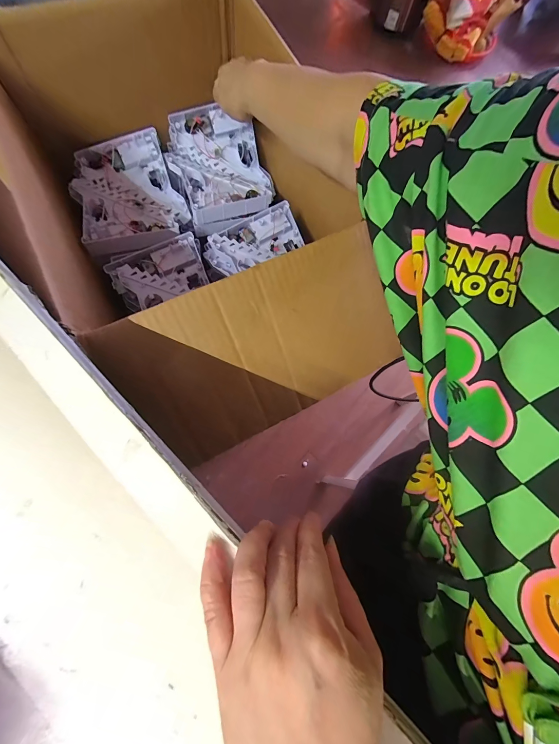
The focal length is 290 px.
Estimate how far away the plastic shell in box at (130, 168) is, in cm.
48.5
